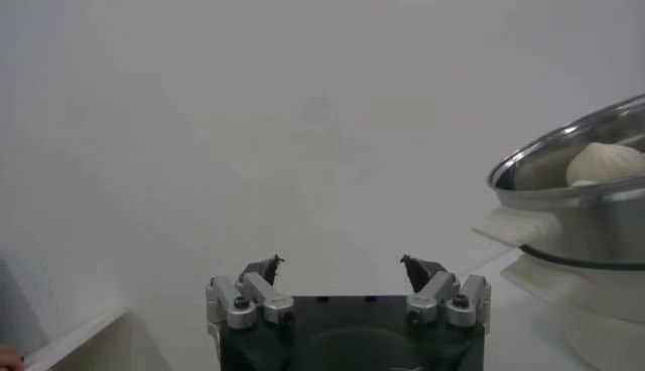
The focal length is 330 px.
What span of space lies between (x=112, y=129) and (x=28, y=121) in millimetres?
155

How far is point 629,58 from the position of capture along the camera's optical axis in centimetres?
59.7

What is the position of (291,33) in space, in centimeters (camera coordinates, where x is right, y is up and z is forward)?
(-5.8, 27.5, 59.3)

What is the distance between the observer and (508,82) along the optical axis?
1.979 feet

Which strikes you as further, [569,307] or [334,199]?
[334,199]

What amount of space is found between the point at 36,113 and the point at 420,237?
763mm

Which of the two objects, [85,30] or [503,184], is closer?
[503,184]

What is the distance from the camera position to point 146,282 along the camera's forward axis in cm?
65.7

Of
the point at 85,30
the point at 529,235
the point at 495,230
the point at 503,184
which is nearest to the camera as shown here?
the point at 529,235

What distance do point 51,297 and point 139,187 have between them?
0.294 m

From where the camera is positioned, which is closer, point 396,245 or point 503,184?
point 503,184

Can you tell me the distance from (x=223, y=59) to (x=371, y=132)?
0.987 feet

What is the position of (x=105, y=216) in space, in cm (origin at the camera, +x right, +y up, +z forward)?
(-42.5, -5.7, 63.8)

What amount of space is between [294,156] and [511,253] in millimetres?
458

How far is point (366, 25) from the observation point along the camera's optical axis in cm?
59.1

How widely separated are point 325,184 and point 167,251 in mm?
336

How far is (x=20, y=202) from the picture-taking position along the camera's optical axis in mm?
632

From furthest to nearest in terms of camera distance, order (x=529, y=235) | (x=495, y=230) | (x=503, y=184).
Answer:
(x=503, y=184) → (x=495, y=230) → (x=529, y=235)

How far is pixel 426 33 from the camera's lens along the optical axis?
0.593 m

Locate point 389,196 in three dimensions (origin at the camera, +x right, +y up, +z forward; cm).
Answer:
(12.5, -1.8, 63.6)

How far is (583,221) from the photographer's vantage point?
0.262 meters

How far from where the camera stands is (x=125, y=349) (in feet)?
2.217

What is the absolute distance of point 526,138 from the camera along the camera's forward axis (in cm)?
61.8
